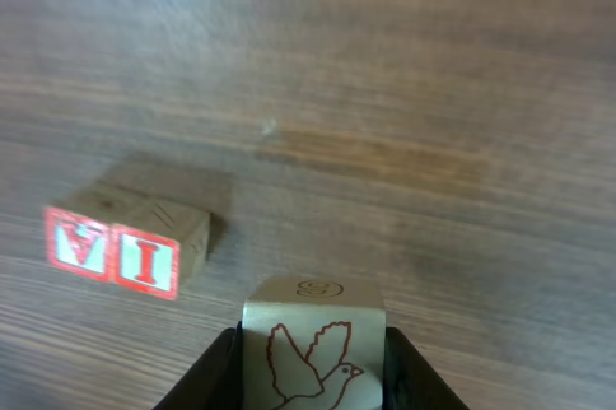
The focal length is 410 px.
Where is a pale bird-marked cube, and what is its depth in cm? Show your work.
Position in the image: (312, 318)
Edges: (243, 352), (383, 352)
Apparent size = 383 − 243 = 140 px
Physical size ≈ 2.9 cm
Distance = focal length × physical size ÷ apparent size = 410 × 2.9 ÷ 140 = 8.5 cm
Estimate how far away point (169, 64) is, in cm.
16.5
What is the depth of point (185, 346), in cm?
22.0
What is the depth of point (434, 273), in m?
0.178
